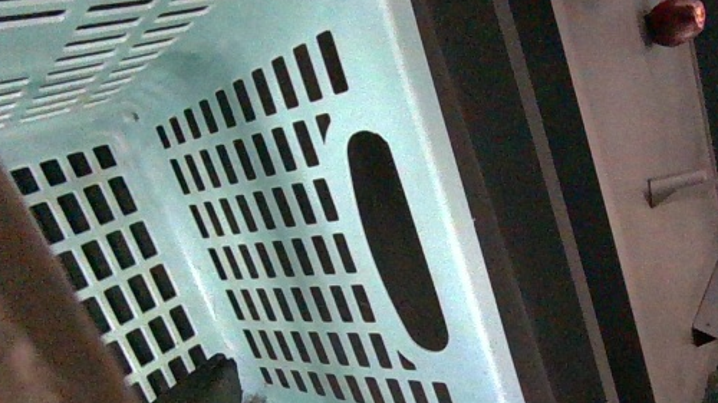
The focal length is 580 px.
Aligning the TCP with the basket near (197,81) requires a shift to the left.
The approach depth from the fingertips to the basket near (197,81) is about 208 mm.
